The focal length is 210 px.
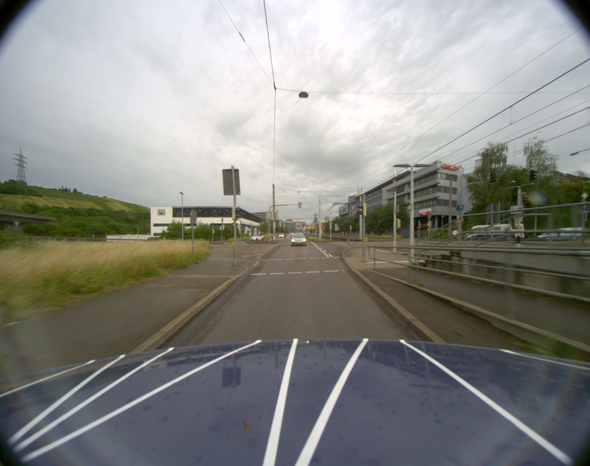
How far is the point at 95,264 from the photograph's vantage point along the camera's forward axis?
6492 millimetres

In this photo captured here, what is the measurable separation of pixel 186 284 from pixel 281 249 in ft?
48.3

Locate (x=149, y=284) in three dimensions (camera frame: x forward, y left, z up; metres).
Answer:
(6.38, 4.52, -1.52)

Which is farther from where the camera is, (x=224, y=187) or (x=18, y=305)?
(x=224, y=187)

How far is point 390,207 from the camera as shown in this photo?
5545cm

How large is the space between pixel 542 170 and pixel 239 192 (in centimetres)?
5504

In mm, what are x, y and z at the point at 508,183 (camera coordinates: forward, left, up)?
(38039, -38929, 9530)

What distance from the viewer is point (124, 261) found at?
6.16 metres

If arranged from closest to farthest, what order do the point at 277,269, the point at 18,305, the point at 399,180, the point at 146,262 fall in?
the point at 18,305 → the point at 146,262 → the point at 277,269 → the point at 399,180

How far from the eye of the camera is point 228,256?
46.0 ft

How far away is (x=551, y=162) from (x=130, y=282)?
58074mm

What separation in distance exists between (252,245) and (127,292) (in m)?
21.1

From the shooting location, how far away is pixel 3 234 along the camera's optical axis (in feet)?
39.4

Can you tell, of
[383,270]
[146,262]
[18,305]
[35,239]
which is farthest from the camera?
[35,239]

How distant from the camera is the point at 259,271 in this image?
929cm

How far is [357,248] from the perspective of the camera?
1727 centimetres

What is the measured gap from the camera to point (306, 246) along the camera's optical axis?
22699 millimetres

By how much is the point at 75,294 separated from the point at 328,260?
9.78 m

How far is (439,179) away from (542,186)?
18.8 metres

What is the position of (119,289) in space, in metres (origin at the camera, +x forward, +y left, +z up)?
(5.56, 4.74, -1.46)

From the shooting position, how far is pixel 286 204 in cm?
3346
